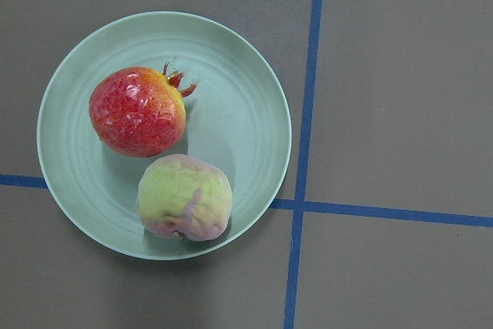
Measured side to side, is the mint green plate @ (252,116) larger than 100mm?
yes
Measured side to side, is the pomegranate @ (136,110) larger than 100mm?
no
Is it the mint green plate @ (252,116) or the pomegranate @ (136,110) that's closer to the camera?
Looking at the mint green plate @ (252,116) and the pomegranate @ (136,110), what sits nearer the lens is the pomegranate.
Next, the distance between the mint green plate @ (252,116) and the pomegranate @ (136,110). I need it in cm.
The 3D distance between the mint green plate @ (252,116) and the pomegranate @ (136,110) comes to 11.3cm.
